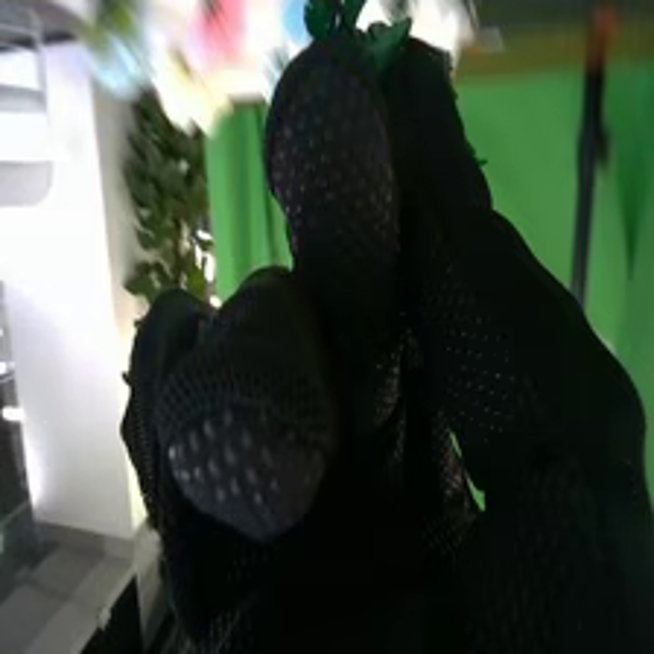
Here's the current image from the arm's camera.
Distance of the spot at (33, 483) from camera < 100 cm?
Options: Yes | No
No

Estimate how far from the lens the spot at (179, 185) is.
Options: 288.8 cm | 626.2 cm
288.8 cm

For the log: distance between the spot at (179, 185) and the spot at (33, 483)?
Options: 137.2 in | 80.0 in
80.0 in

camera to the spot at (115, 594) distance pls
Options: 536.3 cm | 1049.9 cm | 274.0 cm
274.0 cm

